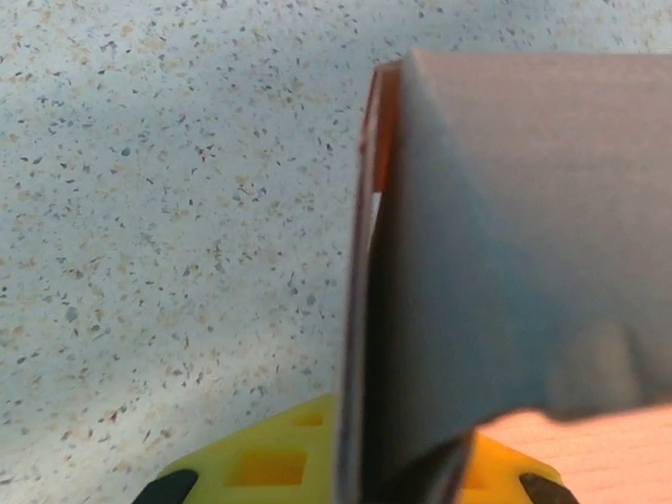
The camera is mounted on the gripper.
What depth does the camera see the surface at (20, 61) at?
18.0 centimetres
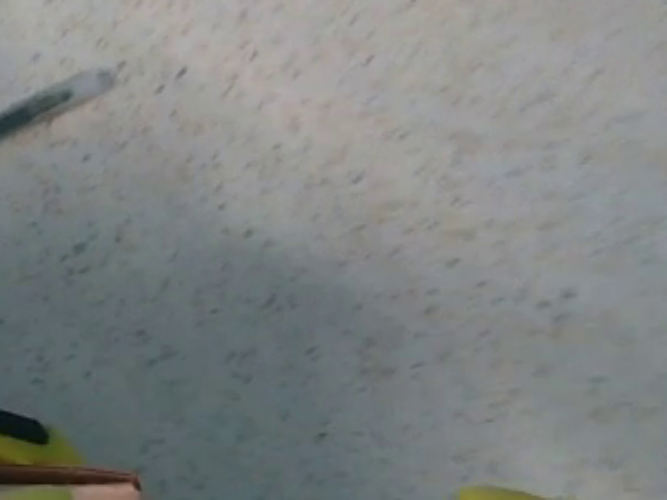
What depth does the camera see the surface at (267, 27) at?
35.3 centimetres
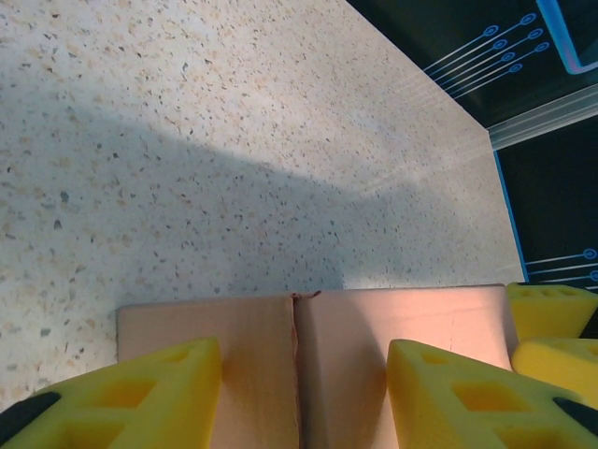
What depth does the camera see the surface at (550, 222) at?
64.8 centimetres
